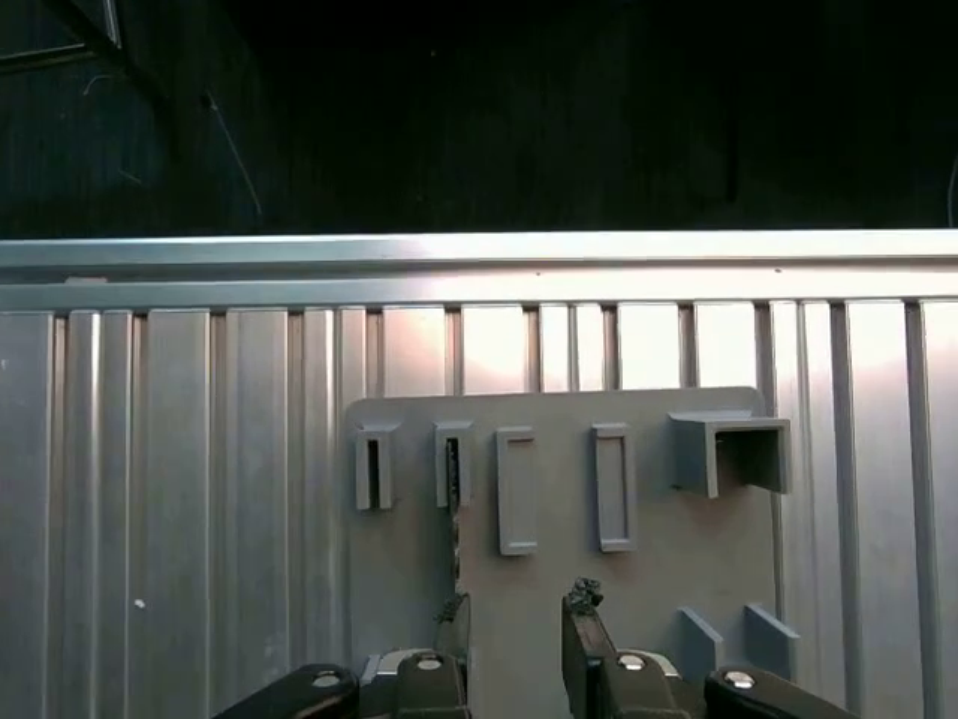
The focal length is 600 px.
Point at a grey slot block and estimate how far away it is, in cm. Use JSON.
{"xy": [614, 442], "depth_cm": 28.4}
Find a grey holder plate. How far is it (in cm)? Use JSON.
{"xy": [574, 478], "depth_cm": 29.1}
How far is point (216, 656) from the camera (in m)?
0.291
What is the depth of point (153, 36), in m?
1.144
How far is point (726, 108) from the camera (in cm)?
115.9
